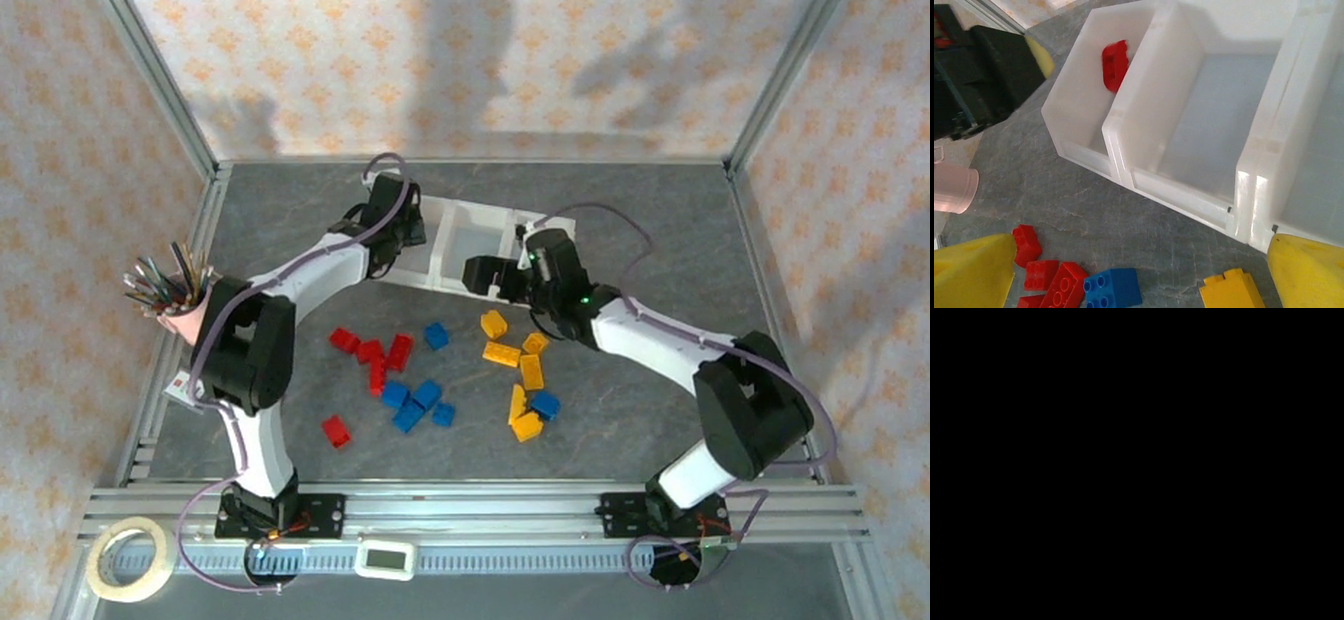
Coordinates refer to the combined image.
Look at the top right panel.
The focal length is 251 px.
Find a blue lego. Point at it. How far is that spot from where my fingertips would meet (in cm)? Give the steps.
Where the fingertips would meet: pixel (1142, 246), depth ≈ 9.3 cm
Blue lego: pixel (1114, 291), depth ≈ 20.7 cm
Ahead = object depth - fingertip depth = 20.7 - 9.3 = 11.4 cm
Right of the fingertips ≈ -2.3 cm
Down from the fingertips ≈ 8.0 cm
Distance = √(ahead² + right² + down²) = √(11.4² + (-2.3)² + 8.0²) = 14.1 cm
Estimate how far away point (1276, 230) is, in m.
0.15
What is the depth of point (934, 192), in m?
0.43
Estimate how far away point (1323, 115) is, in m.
0.19
